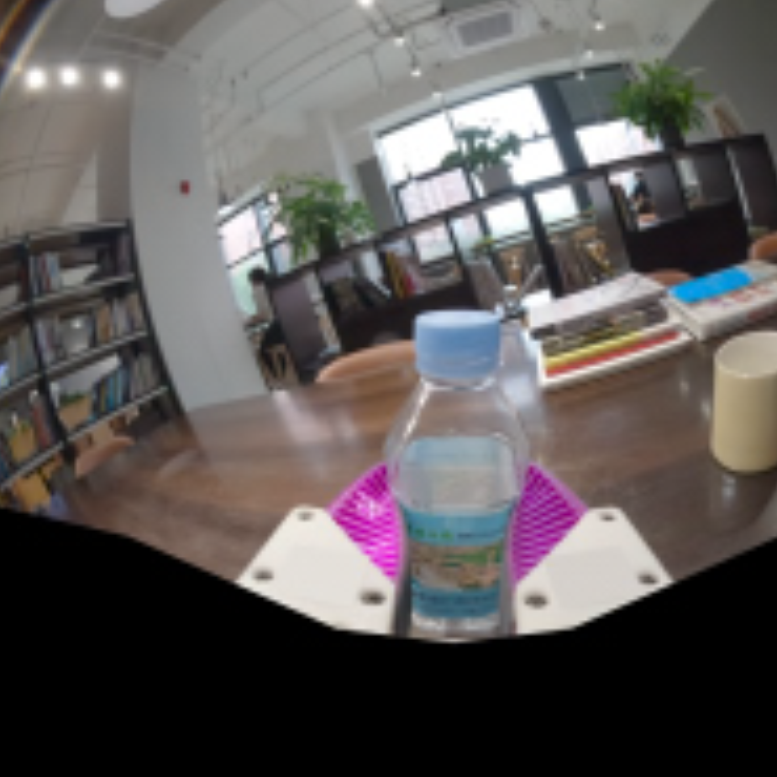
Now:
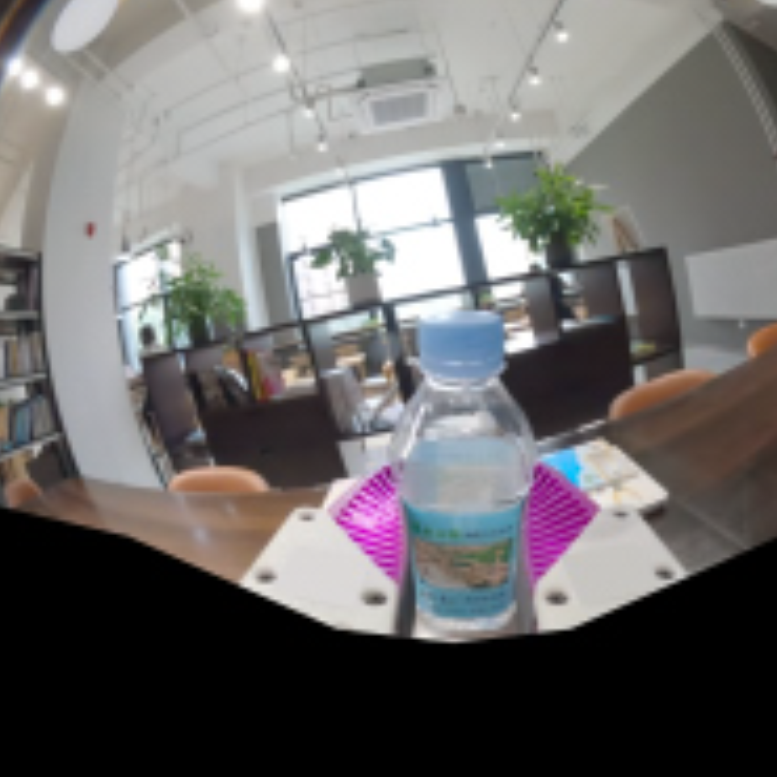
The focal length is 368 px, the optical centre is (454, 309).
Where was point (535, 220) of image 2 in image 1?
[647, 107]
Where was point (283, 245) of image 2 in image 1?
[386, 177]
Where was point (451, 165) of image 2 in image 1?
[543, 82]
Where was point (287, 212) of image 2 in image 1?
[385, 145]
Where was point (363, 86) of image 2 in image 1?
[445, 12]
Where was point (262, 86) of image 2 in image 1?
[341, 29]
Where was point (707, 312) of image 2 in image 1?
out of view
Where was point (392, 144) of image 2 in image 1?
[481, 67]
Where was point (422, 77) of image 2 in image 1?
out of view
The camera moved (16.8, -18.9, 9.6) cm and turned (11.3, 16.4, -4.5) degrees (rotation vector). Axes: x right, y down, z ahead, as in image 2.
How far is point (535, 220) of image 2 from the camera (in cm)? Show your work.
Same point in image 1: (647, 107)
Lens distortion: too large to triangulate
Depth ~ 176.1 cm
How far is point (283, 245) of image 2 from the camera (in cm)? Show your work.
Same point in image 1: (386, 177)
Lens distortion: too large to triangulate
Depth ~ 584.9 cm
